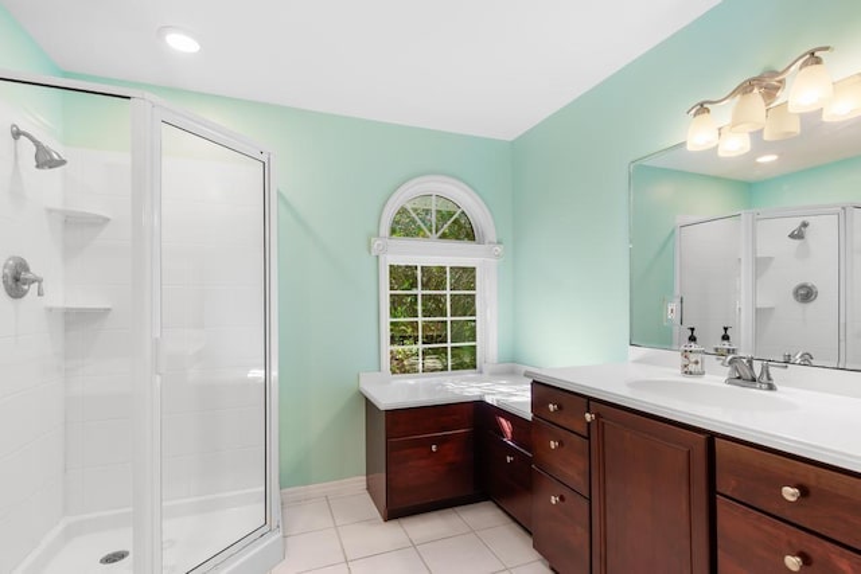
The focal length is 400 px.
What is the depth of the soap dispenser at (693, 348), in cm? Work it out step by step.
Edge pixels: (692, 326), (692, 376)
Real span ≈ 20.7 cm
Apparent span = 376 − 326 = 50 px
Distance = focal length × real span / apparent span = 400 × 20.7 / 50 = 165.6 cm
